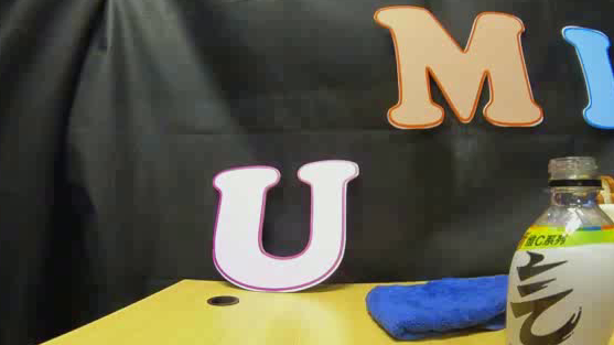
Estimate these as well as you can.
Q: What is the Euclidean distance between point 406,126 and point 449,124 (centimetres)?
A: 9.7 centimetres
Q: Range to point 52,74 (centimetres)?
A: 61.7 centimetres
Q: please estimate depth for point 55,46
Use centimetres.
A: 62.0 centimetres
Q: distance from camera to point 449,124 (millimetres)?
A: 712 millimetres
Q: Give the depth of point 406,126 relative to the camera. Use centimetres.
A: 71.9 centimetres
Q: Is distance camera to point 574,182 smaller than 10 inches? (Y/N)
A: Y
